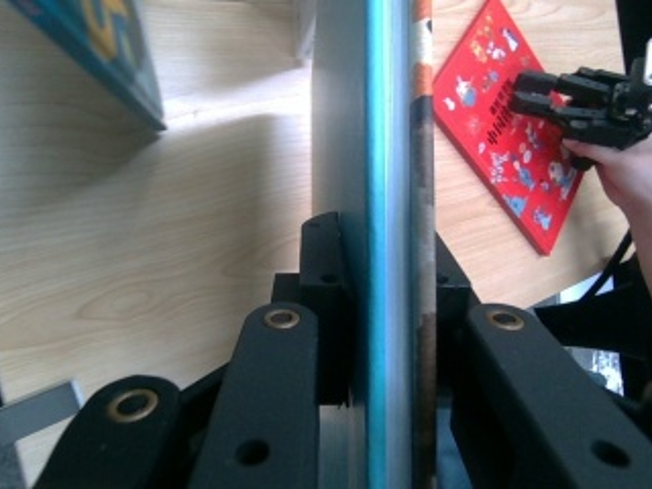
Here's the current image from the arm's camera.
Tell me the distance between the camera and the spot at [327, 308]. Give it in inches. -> 3.3 inches
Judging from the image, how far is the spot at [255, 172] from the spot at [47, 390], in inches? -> 7.8 inches
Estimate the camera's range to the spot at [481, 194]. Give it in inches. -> 18.8 inches
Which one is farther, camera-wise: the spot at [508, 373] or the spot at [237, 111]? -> the spot at [237, 111]
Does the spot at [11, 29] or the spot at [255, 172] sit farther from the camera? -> the spot at [255, 172]
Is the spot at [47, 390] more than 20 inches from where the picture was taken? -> no
